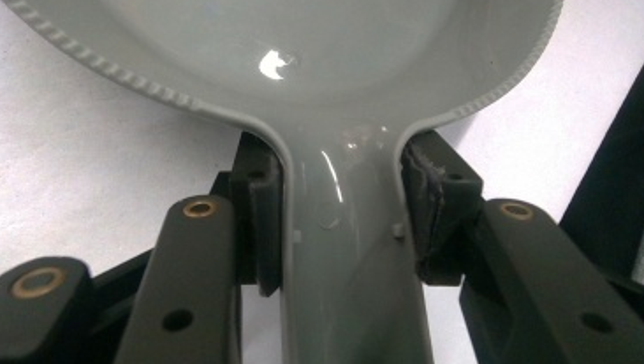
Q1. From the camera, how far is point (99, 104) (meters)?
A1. 0.107 m or so.

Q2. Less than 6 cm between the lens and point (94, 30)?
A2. no

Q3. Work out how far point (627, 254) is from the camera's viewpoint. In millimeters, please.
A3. About 237 mm.

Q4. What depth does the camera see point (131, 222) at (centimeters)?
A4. About 10.5 cm from the camera.

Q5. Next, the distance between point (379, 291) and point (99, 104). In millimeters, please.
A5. Estimated: 92 mm.

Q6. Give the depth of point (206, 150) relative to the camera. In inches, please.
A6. The camera is 4.5 in from point (206, 150).

